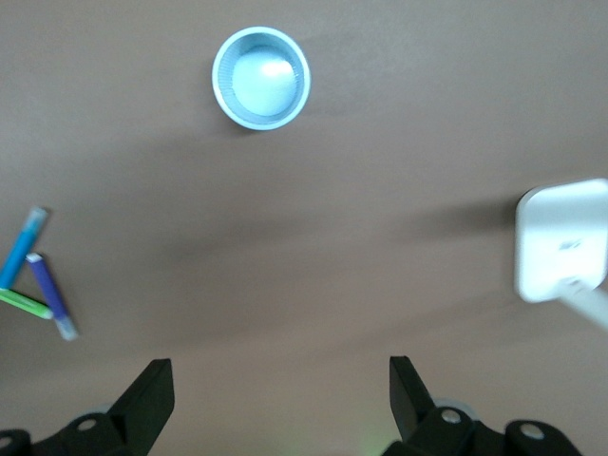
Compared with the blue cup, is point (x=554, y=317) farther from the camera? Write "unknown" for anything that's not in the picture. Yes.
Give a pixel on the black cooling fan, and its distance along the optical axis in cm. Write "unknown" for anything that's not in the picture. unknown
